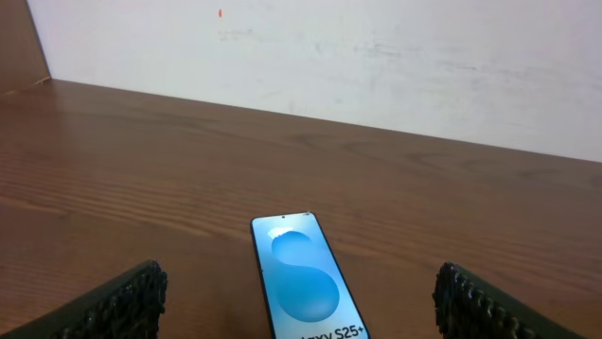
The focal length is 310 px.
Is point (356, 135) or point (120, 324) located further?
point (356, 135)

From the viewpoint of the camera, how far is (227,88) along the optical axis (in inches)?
23.71

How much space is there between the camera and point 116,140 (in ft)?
1.499

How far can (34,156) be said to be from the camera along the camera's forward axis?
0.401 metres

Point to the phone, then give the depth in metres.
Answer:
(306, 277), 0.280 metres

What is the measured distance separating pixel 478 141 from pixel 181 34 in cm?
60.9

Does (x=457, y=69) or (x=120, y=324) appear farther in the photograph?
(x=457, y=69)

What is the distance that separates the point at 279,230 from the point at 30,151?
35.8 centimetres

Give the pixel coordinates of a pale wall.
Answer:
[377,56]

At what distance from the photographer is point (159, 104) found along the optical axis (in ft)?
1.913

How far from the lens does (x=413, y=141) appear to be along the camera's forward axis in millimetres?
580

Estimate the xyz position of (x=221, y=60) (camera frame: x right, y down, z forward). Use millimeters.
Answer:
(-149, -205, 575)

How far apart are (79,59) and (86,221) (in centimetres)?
44.2

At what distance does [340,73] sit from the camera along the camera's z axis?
567mm

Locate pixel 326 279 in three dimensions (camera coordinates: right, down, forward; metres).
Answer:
(0.023, 0.101, 0.281)

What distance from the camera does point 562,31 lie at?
1.642 feet

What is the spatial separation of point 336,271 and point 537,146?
1.849 ft

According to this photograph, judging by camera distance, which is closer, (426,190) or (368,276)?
(368,276)

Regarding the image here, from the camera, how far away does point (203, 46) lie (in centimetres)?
56.6
